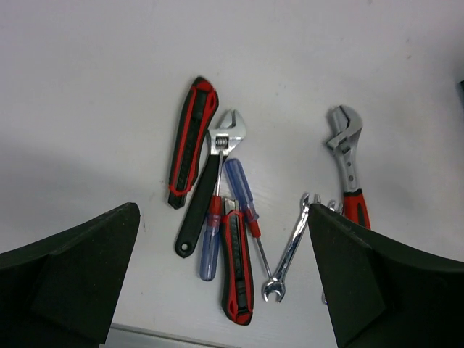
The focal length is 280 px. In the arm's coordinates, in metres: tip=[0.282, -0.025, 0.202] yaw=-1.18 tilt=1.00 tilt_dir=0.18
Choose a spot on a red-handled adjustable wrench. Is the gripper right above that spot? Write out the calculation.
Red-handled adjustable wrench: pixel (345, 121)
Where the gripper would land: (180, 204)
Offset right in the picture ≈ 0.227 m
Offset up in the picture ≈ 0.112 m
Picture right, in the arm's axes = (cos(yaw), sin(yaw)) = (cos(-1.18), sin(-1.18)) = (0.381, -0.925)
Picture up, in the arm's axes = (-sin(yaw), cos(yaw)) = (0.925, 0.381)
Move = offset right · picture right + offset up · picture up = 0.227 · (0.381, -0.925) + 0.112 · (0.925, 0.381) = (0.190, -0.167) m
New position = tip + move = (0.282, -0.025) + (0.190, -0.167) = (0.472, -0.192) m
Distance to move = √(0.190² + (-0.167)²) = 0.253 m
Lined up (within 0.02 m)? 0.253 ≥ 0.02, so no
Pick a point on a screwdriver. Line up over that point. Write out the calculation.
Screwdriver: pixel (234, 170)
Where the gripper would land: (180, 204)
Offset right in the picture ≈ 0.064 m
Offset up in the picture ≈ 0.041 m
Picture right, in the arm's axes = (cos(yaw), sin(yaw)) = (cos(-1.18), sin(-1.18)) = (0.381, -0.925)
Picture up, in the arm's axes = (-sin(yaw), cos(yaw)) = (0.925, 0.381)
Move = offset right · picture right + offset up · picture up = 0.064 · (0.381, -0.925) + 0.041 · (0.925, 0.381) = (0.062, -0.044) m
New position = tip + move = (0.282, -0.025) + (0.062, -0.044) = (0.344, -0.069) m
Distance to move = √(0.062² + (-0.044)²) = 0.076 m
Lined up before the move (within 0.02 m)? 0.076 ≥ 0.02, so no
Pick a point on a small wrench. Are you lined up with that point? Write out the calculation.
Small wrench: pixel (276, 286)
Where the gripper would land: (180, 204)
Offset right in the picture ≈ 0.126 m
Offset up in the picture ≈ -0.108 m
Picture right, in the arm's axes = (cos(yaw), sin(yaw)) = (cos(-1.18), sin(-1.18)) = (0.381, -0.925)
Picture up, in the arm's axes = (-sin(yaw), cos(yaw)) = (0.925, 0.381)
Move = offset right · picture right + offset up · picture up = 0.126 · (0.381, -0.925) + (-0.108) · (0.925, 0.381) = (-0.052, -0.158) m
New position = tip + move = (0.282, -0.025) + (-0.052, -0.158) = (0.230, -0.183) m
Distance to move = √((-0.052)² + (-0.158)²) = 0.166 m
Lined up (within 0.02 m)? 0.166 ≥ 0.02, so no
